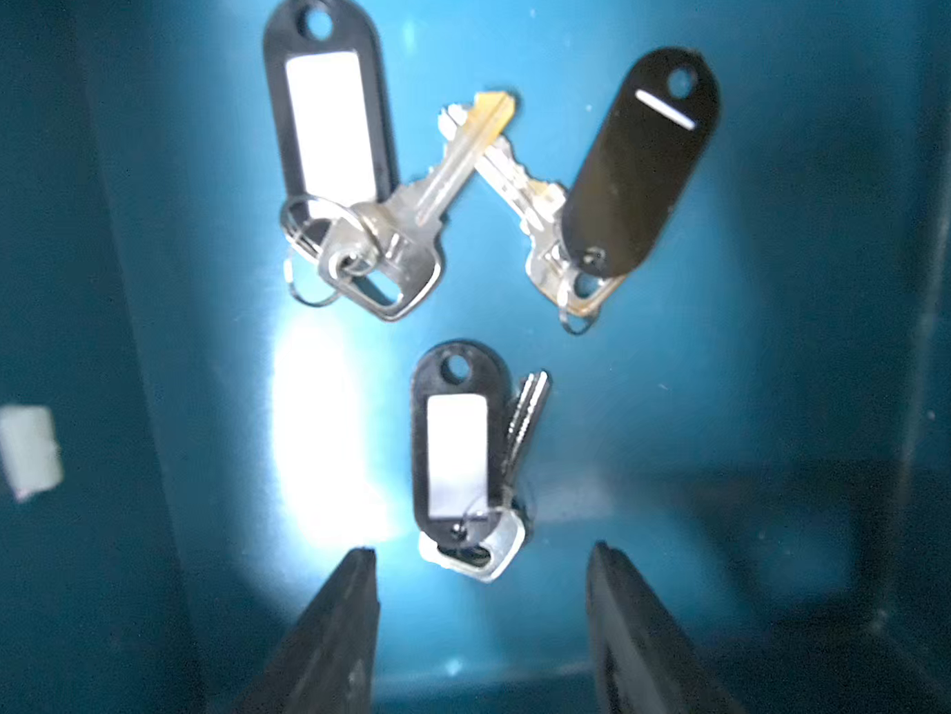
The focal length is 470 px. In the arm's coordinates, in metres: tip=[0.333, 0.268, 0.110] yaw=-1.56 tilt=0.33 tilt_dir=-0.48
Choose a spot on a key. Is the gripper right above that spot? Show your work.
Key: pixel (393, 246)
Spot straight below the gripper: (470, 504)
Gap right in the image ~ -0.016 m
Gap up in the image ~ 0.060 m
Image right, in the arm's axes = (cos(yaw), sin(yaw)) = (cos(-1.56), sin(-1.56)) = (0.011, -1.000)
Image up, in the arm's axes = (-sin(yaw), cos(yaw)) = (1.000, 0.011)
Move = gap right * image right + gap up * image up = -0.016 * (0.011, -1.000) + 0.060 * (1.000, 0.011) = (0.060, 0.017) m
Target = tip + move = (0.333, 0.268) + (0.060, 0.017) = (0.393, 0.285) m
Distance to move = sqrt(0.060**2 + 0.017**2) = 0.062 m
Lined up (within 0.02 m)? 0.062 >= 0.02, so no
